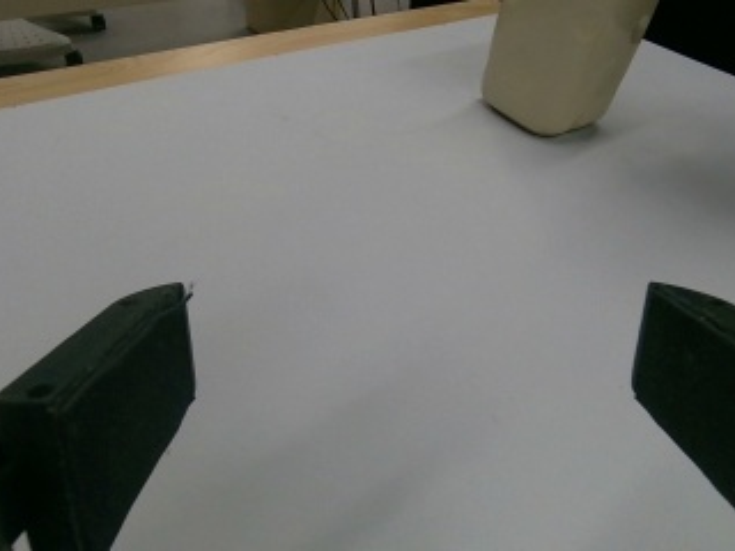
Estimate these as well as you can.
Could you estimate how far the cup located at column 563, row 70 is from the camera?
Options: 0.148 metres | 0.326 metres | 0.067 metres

0.326 metres

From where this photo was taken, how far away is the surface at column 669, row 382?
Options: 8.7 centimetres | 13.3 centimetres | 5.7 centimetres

8.7 centimetres

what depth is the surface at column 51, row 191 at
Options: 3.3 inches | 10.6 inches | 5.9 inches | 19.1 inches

10.6 inches

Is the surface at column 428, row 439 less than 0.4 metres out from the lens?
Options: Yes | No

Yes

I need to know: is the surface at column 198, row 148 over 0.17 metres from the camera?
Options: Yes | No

Yes

